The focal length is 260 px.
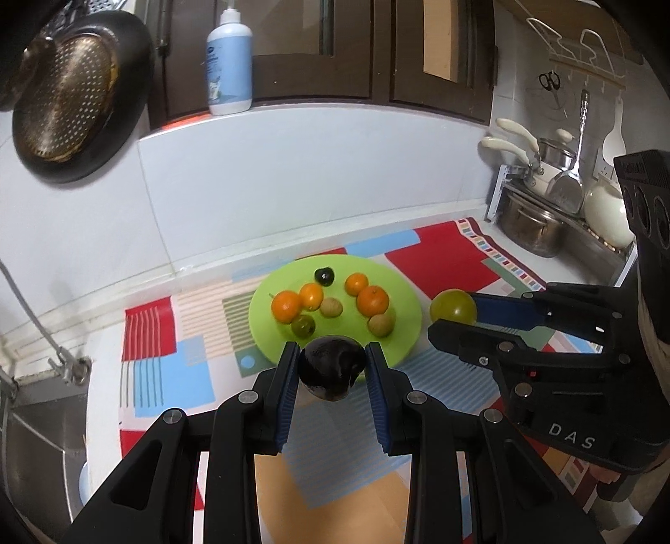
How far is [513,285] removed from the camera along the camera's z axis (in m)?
0.386

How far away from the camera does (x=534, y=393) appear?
64 millimetres

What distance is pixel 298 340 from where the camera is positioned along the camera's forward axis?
295mm

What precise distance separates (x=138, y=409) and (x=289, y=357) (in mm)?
247

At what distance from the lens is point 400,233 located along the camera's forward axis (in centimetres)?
47.0

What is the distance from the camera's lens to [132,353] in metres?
0.256

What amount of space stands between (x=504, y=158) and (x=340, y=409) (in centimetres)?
69.6

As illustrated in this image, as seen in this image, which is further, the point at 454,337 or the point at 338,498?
the point at 338,498

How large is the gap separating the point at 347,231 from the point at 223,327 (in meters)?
0.247

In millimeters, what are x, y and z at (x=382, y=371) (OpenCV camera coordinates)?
(20, 34, 95)

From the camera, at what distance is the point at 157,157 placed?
232 mm

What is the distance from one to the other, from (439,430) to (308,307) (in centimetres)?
26.7

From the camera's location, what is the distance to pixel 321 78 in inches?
12.27

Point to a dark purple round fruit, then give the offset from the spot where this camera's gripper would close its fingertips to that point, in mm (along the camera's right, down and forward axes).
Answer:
(332, 367), offset (0, -1, -31)

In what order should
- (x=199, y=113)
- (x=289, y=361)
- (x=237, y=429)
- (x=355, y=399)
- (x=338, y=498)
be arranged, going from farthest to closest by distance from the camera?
(x=199, y=113) > (x=355, y=399) > (x=338, y=498) > (x=289, y=361) > (x=237, y=429)

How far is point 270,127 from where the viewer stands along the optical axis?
0.279 metres

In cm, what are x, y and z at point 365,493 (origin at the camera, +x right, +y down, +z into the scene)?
(2.9, 18.2, 16.8)

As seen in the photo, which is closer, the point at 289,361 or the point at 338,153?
the point at 289,361
